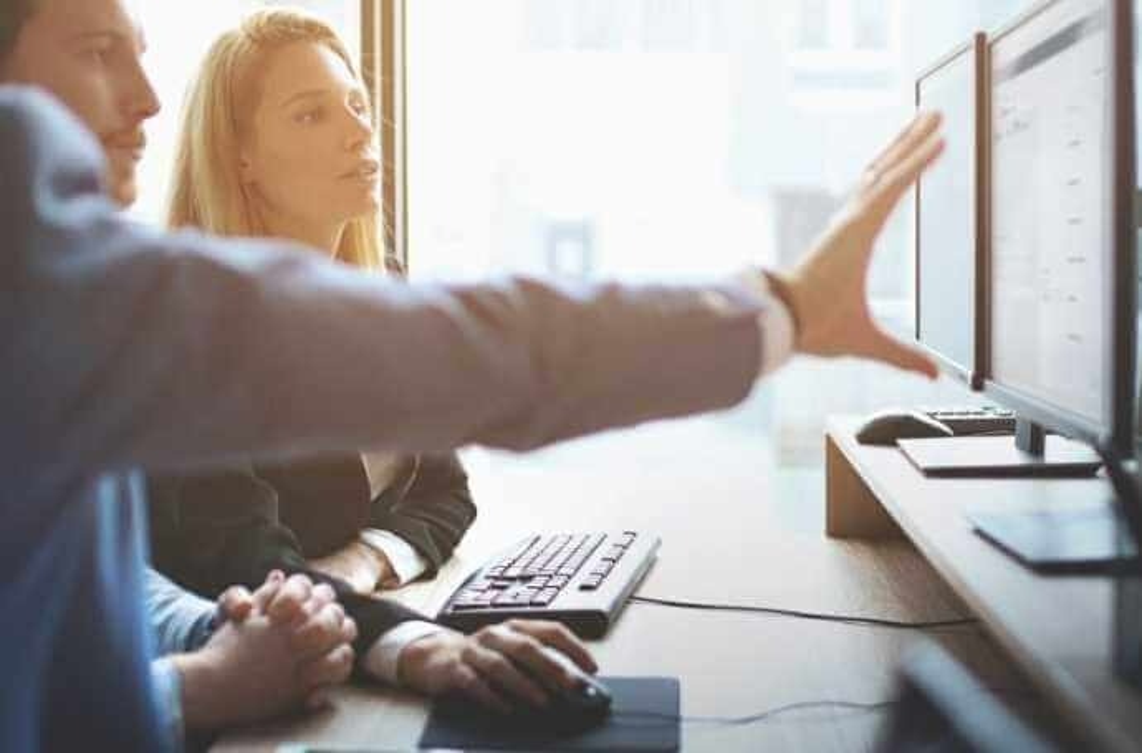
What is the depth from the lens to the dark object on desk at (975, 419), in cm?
178.6
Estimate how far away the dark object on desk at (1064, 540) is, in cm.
111.2
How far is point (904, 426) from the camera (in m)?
1.76
